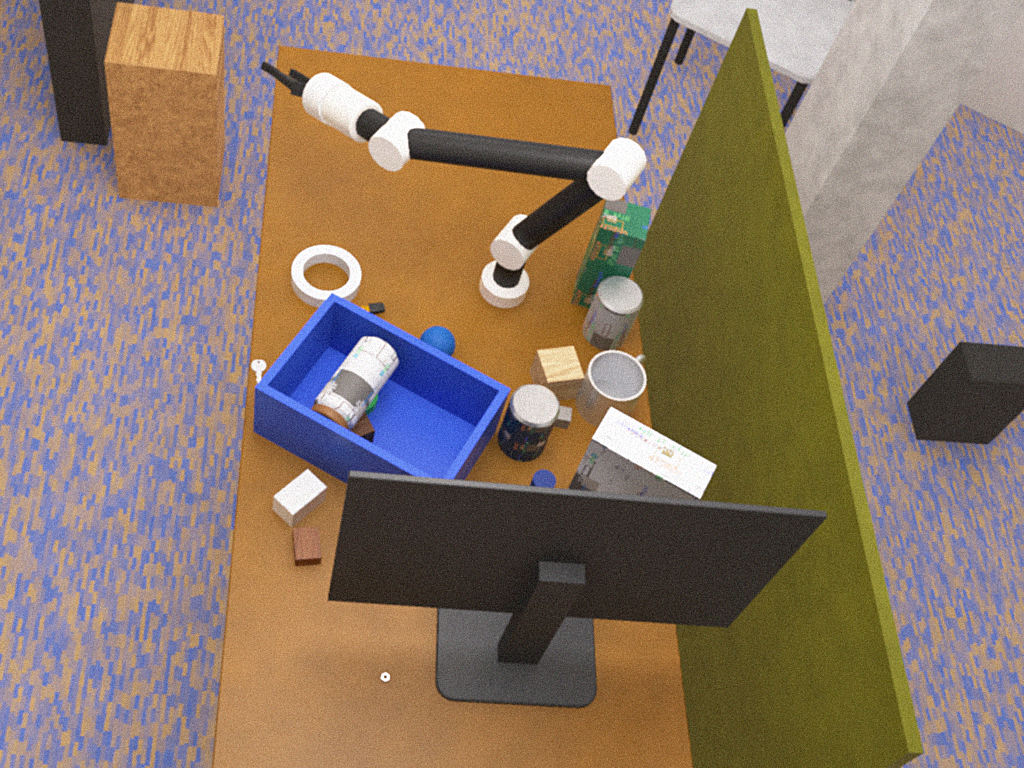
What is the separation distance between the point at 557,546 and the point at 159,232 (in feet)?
6.62

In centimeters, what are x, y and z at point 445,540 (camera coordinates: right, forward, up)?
(-7.6, 138.2, -17.8)

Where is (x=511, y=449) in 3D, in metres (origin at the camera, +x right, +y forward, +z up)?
(-0.001, 1.800, -0.097)

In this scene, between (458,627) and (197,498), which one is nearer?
(458,627)

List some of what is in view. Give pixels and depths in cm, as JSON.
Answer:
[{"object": "box", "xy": [611, 248], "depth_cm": 188.1}]

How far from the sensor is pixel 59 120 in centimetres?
311.8

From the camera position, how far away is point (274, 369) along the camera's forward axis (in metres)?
1.69

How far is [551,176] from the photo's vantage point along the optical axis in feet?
5.56

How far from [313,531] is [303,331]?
0.937 feet

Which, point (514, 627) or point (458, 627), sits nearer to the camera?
point (514, 627)

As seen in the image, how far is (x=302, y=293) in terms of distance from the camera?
189.4 centimetres

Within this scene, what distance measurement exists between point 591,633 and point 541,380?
40.2 cm

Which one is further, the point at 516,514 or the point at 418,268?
the point at 418,268

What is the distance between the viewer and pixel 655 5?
3.97 meters

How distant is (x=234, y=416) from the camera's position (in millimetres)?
2839

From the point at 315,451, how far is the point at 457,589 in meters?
0.34

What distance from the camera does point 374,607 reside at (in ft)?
5.43

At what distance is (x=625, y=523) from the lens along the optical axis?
53.18 inches
